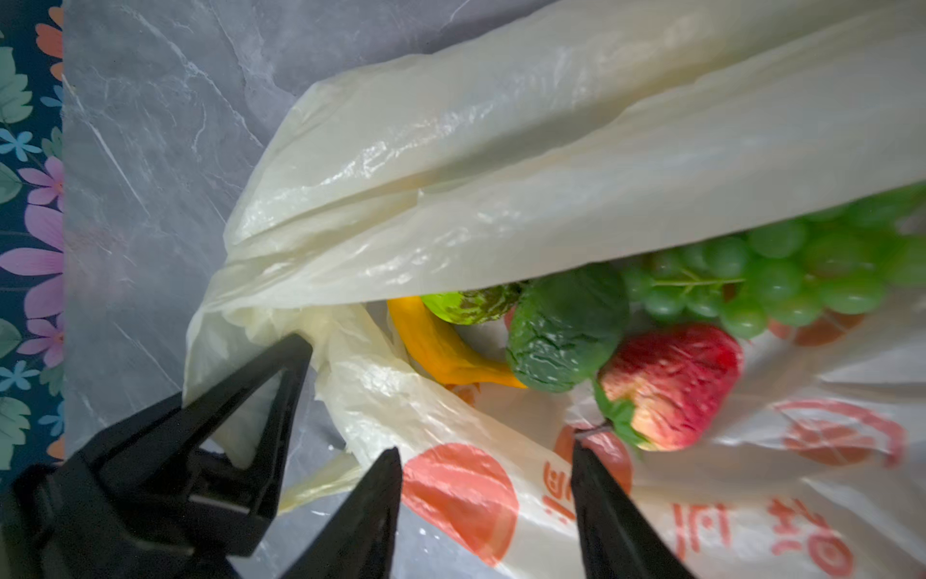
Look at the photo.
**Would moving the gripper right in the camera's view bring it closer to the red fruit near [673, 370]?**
yes

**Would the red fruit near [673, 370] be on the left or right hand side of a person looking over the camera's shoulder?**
right

